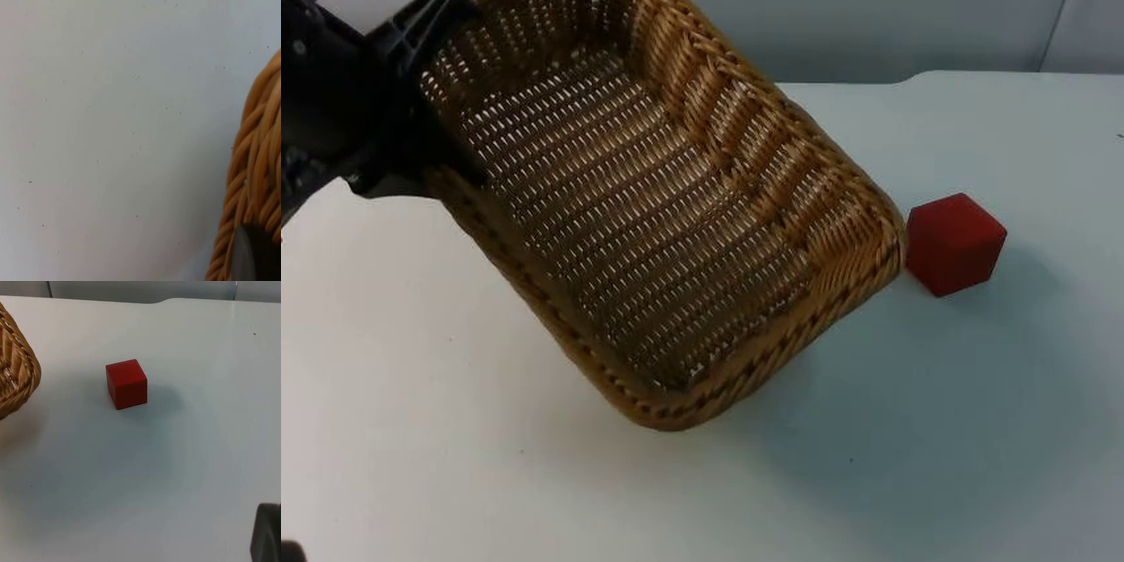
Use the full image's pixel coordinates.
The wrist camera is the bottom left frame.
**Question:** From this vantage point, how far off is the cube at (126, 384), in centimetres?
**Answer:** About 50.4 cm

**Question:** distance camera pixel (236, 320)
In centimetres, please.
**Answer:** About 70.0 cm

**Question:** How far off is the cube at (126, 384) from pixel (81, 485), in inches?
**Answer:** About 6.1 in

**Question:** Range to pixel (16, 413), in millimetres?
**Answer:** About 535 mm

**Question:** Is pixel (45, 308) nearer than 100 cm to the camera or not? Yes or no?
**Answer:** Yes

